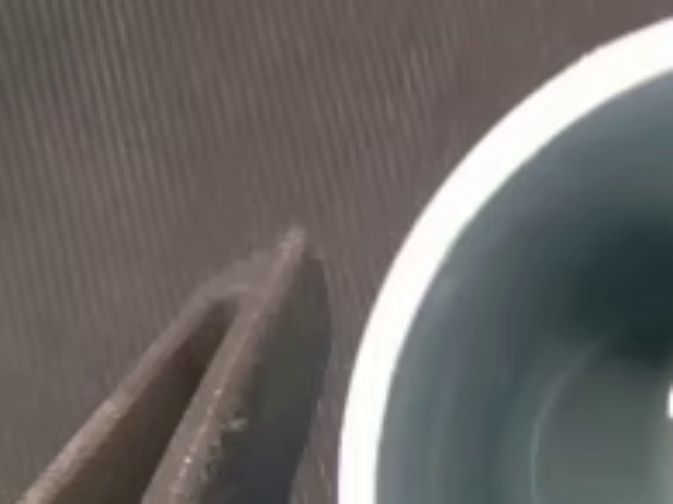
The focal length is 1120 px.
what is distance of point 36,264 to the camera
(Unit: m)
roughly 0.187 m
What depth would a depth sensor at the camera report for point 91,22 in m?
roughly 0.191 m
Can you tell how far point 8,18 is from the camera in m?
roughly 0.192 m
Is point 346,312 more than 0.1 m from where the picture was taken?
yep
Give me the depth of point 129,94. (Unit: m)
roughly 0.190 m
